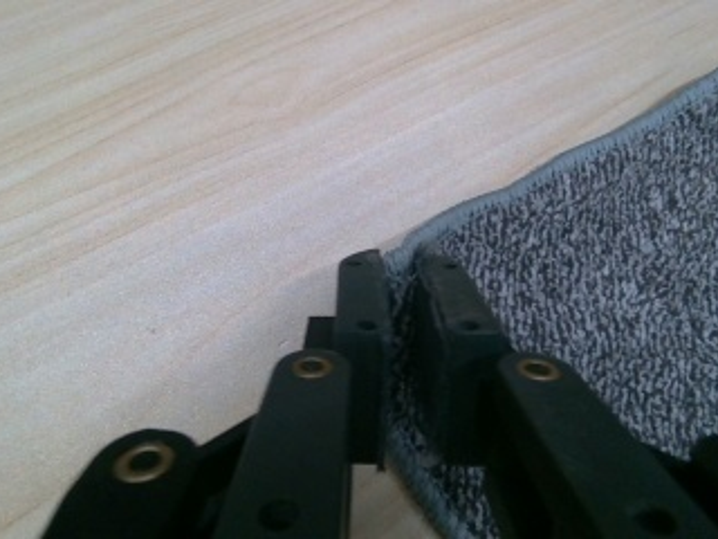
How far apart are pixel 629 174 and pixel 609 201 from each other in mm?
11

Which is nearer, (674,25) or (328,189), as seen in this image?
(328,189)

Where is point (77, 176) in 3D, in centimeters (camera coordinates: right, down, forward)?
(-7.2, -2.4, 12.4)

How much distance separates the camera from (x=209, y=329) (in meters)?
0.112

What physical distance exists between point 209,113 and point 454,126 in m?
0.067

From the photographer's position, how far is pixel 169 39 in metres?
0.141

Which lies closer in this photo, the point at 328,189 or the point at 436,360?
the point at 436,360

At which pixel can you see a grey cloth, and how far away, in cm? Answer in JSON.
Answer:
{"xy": [667, 259], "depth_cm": 10.7}

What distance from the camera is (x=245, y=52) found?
5.54 inches

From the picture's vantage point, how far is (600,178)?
0.429 ft

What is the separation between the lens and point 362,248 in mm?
121

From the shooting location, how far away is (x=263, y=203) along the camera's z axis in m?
0.124

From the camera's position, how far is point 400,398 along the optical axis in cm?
9.1

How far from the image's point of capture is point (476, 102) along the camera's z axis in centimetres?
13.9

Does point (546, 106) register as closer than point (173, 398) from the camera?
No

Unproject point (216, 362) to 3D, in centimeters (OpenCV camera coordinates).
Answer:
(-3.2, 2.1, 10.9)

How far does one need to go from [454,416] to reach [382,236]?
0.056 m

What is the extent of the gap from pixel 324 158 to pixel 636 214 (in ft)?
0.264
